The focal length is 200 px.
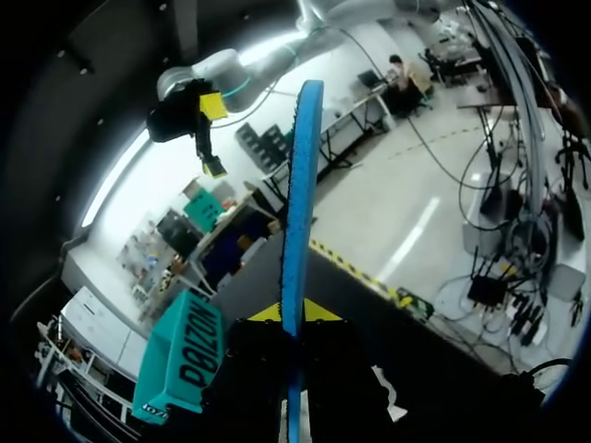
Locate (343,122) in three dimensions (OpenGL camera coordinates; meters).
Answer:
(0.873, 1.947, -3.204)

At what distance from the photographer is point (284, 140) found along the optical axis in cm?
251.3

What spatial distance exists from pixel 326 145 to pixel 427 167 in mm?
1936

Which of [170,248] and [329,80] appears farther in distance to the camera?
[329,80]

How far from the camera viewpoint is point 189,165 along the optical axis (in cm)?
255.9

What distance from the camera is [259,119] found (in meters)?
2.66

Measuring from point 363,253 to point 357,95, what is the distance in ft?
10.93

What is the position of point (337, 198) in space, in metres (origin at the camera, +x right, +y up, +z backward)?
(0.525, 0.351, -2.433)

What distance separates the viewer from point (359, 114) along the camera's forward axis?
3.21 meters

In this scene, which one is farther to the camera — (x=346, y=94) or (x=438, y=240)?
(x=346, y=94)

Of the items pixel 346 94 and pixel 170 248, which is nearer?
pixel 170 248

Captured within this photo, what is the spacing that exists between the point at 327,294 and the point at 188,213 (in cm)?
251.5

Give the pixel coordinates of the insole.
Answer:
(300, 204)

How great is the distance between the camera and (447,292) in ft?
2.31

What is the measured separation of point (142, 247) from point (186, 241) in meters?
1.12

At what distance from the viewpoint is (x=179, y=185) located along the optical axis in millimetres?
2562

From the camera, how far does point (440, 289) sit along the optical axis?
0.78 metres

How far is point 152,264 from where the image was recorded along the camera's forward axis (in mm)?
2565
